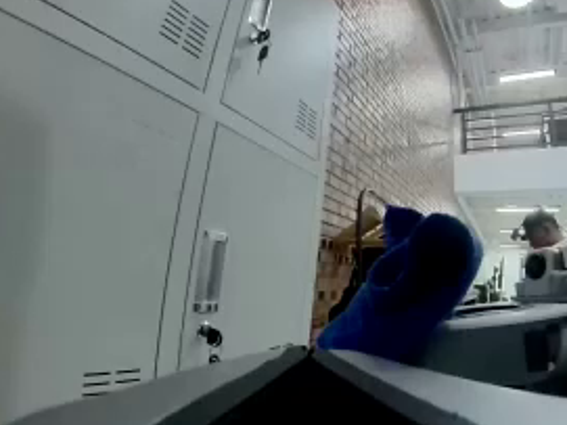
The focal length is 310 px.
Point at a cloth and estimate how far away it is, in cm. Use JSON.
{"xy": [402, 287], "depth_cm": 11.6}
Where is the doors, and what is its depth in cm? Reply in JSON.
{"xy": [36, 233], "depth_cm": 23.1}
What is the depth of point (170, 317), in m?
0.343
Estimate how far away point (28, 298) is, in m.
0.220
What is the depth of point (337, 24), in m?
0.735
